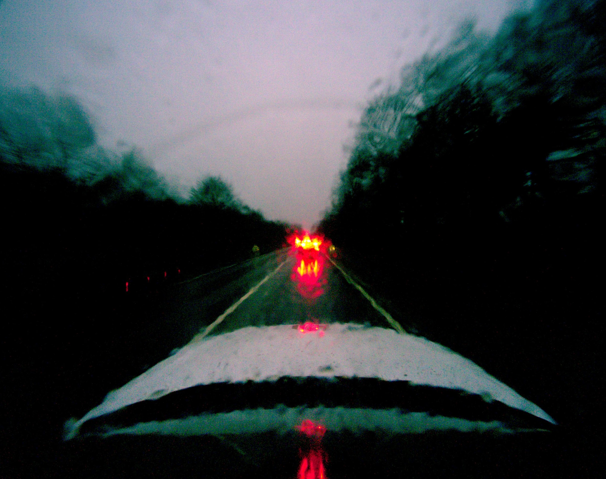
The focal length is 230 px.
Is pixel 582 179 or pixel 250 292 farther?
pixel 582 179

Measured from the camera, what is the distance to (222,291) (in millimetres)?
6408

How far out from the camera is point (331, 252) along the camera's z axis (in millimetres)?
24193

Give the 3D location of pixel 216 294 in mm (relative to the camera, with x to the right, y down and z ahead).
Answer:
(-2493, 1522, 6224)

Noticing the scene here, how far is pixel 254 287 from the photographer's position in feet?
23.6

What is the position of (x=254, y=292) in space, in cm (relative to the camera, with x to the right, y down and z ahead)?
(-161, 165, 697)

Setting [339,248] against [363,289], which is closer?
[363,289]

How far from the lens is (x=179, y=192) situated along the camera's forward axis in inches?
840

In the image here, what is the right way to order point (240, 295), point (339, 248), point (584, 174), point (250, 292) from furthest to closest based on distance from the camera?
point (339, 248) → point (584, 174) → point (250, 292) → point (240, 295)

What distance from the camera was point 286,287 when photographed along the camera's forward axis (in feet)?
23.6

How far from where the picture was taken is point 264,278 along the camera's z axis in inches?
346

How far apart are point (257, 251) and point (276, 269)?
1364cm

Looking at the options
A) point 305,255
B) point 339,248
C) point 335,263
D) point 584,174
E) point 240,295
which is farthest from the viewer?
point 339,248

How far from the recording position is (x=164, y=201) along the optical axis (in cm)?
2125

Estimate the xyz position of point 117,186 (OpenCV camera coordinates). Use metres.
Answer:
(-12.78, -3.44, 15.31)

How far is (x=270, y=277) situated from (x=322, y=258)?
12.3 metres

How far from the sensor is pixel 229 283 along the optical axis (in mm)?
6739

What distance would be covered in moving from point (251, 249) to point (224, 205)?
42.3 ft

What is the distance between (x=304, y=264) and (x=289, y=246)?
2.17 m

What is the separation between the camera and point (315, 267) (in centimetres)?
2133

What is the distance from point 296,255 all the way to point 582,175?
691 inches

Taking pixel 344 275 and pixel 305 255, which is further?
pixel 305 255

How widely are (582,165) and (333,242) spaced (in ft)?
58.2
